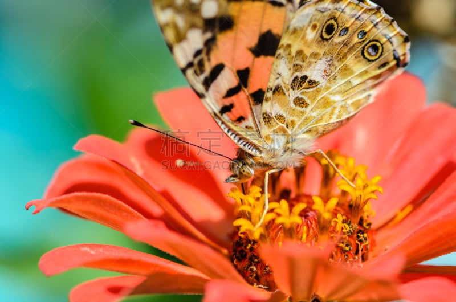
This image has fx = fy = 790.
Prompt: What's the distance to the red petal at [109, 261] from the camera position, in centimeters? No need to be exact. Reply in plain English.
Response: Around 9 centimeters.

